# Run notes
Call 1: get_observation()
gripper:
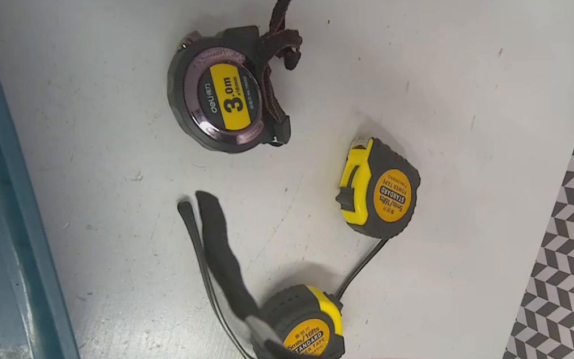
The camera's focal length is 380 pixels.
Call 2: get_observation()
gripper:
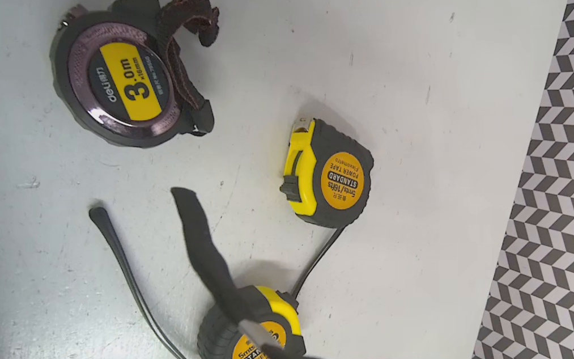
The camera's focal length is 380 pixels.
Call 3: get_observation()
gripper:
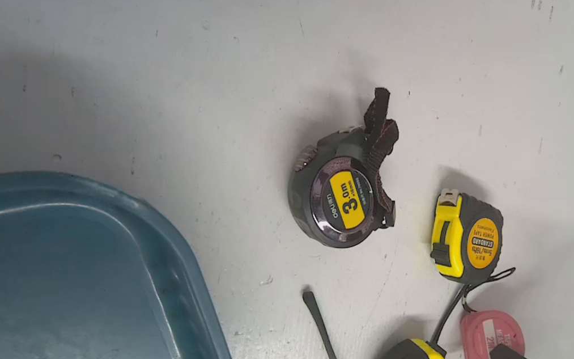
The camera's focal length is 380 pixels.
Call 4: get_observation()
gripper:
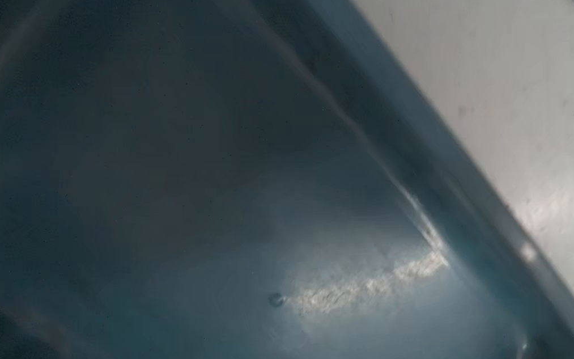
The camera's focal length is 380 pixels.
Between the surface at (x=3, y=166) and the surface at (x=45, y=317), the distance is 55 mm.
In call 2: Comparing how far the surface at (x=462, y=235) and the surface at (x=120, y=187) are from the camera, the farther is the surface at (x=462, y=235).
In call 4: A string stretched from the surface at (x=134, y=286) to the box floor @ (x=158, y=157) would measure 51 mm.
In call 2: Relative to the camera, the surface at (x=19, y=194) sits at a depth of 242 mm.
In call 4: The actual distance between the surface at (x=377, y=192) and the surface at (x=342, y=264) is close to 31 mm.
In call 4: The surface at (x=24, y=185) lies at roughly 154 mm from the camera.
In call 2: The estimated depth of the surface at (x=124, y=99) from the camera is 224 mm.
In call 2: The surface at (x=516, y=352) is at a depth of 545 mm.
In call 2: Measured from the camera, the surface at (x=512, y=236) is 571 mm away.
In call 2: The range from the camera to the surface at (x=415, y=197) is 420 mm.
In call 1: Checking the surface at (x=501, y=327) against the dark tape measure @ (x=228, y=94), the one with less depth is the dark tape measure @ (x=228, y=94).
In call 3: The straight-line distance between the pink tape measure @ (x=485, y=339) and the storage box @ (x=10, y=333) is 355 mm.
